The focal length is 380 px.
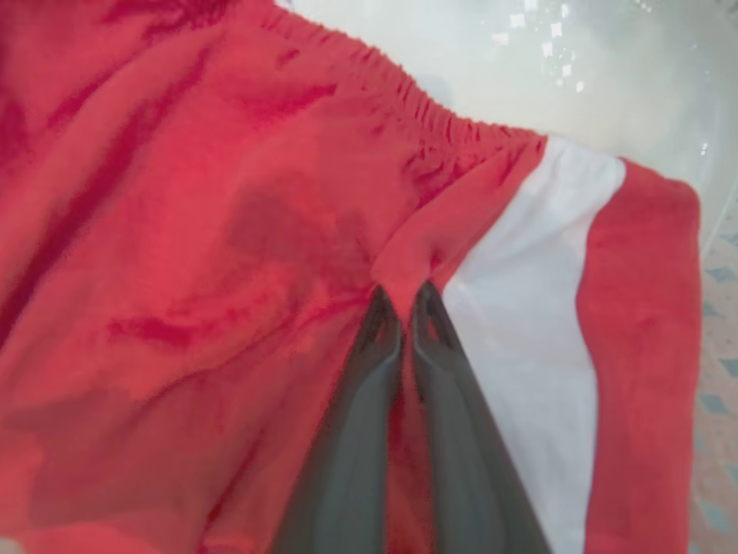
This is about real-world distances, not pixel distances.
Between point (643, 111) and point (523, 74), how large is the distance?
0.147ft

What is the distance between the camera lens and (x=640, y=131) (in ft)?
0.396

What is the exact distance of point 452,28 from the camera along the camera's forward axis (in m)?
0.120

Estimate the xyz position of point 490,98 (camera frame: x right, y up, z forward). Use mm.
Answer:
(43, 62, 125)

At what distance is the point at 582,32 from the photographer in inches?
4.54

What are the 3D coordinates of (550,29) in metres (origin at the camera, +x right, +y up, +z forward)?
(0.062, 0.085, 0.117)

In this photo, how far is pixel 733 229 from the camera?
9.8cm

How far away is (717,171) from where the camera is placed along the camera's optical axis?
4.14 inches

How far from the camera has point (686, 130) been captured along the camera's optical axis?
112 millimetres

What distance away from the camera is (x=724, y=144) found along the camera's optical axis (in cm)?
10.3

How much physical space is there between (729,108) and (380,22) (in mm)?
116

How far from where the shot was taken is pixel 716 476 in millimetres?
84

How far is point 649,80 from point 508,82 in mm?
49

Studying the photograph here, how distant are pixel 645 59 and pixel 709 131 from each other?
3.2cm

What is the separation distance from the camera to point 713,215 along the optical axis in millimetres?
105

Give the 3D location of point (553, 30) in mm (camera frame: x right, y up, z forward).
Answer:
(63, 85, 117)
